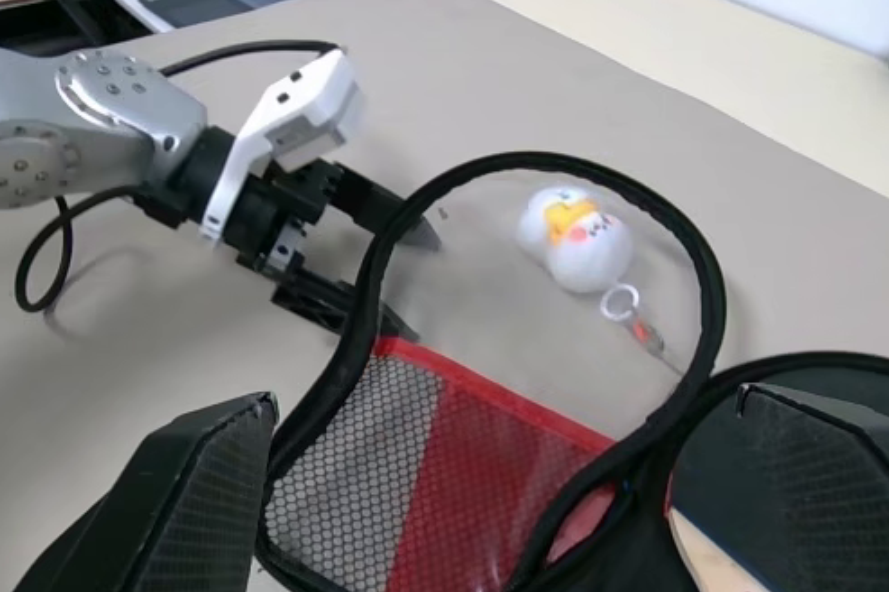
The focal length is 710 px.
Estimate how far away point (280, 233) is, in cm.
35.3
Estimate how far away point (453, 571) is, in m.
0.277
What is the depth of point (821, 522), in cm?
8.5
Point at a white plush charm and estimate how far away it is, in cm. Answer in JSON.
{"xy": [583, 244], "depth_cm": 39.6}
